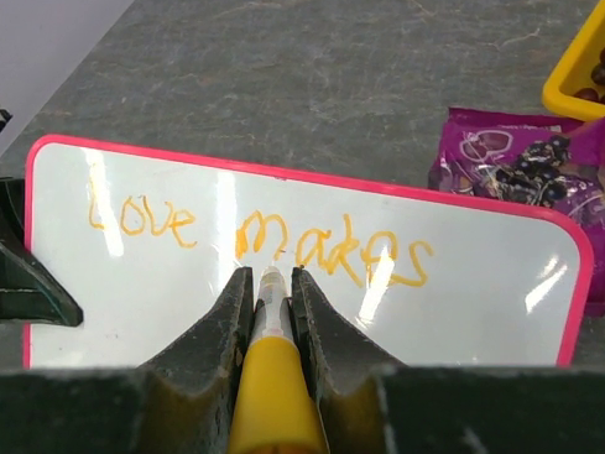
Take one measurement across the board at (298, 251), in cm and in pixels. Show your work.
True size ≈ 34.6 cm
Edges: (32, 251), (592, 251)
Size in pixels = 592 − 32 = 560 px
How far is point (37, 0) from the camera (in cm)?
74.7
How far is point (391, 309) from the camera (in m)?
0.257
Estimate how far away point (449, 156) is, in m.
0.385
